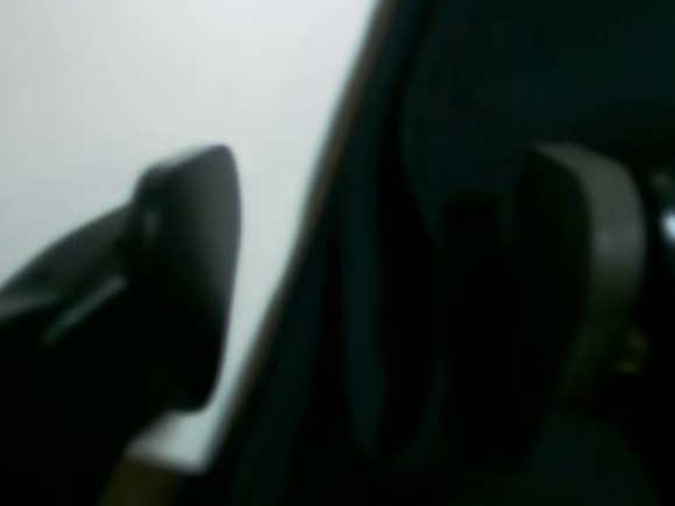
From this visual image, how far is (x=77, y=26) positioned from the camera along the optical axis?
11.2 cm

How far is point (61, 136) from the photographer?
0.113m

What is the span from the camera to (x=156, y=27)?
0.115 metres

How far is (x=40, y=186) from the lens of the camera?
114 millimetres

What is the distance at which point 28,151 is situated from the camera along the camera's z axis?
112 mm

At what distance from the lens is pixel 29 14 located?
0.109 metres
